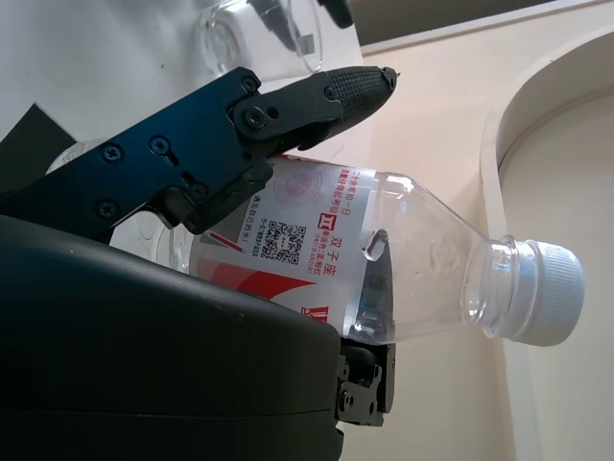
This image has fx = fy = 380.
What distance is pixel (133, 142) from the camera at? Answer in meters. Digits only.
0.076
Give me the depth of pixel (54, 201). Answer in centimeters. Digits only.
6.8
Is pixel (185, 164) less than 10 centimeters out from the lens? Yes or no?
yes
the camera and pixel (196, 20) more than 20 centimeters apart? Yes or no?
yes
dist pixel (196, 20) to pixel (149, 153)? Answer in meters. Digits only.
0.275
